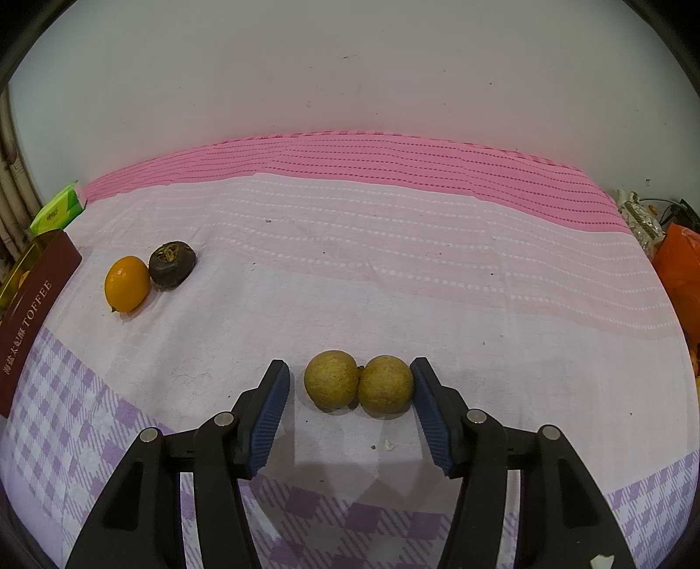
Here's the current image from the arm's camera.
Operator: Pick the farther one: the surface at x=243, y=322 or the surface at x=401, y=236.
Robot: the surface at x=401, y=236
Operator: Pick the farther one: the surface at x=313, y=458 or the surface at x=193, y=356.
Robot: the surface at x=193, y=356
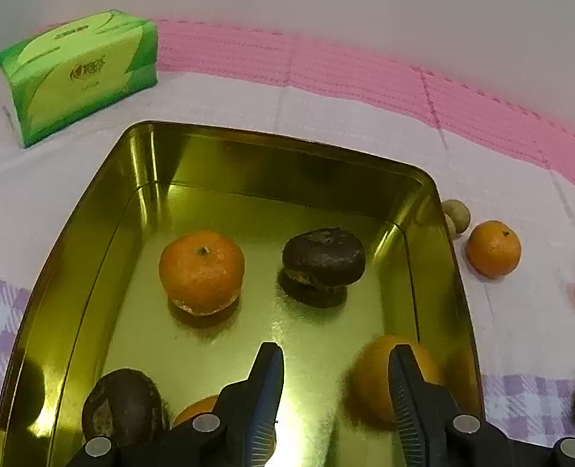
Operator: Pick the farther one: the surface at x=525, y=193 or the surface at x=327, y=65.
Robot: the surface at x=327, y=65
Operator: Pick the farther one: the surface at x=197, y=341 or the surface at x=337, y=109.
Robot: the surface at x=337, y=109
